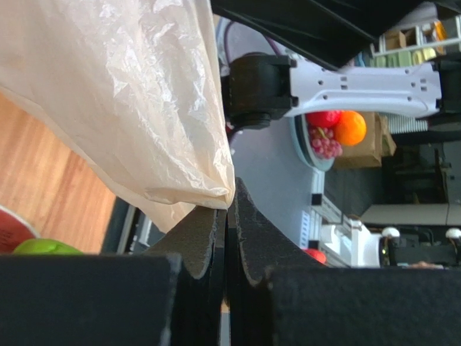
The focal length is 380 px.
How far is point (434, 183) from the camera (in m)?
4.730
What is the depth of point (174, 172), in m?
0.100
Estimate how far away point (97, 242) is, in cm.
38.9
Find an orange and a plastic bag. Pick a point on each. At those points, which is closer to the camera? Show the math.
Orange: pixel (350, 130), depth ≈ 81.6 cm
Plastic bag: pixel (60, 6), depth ≈ 9.0 cm
Comparison: 9.0 < 81.6
Answer: plastic bag
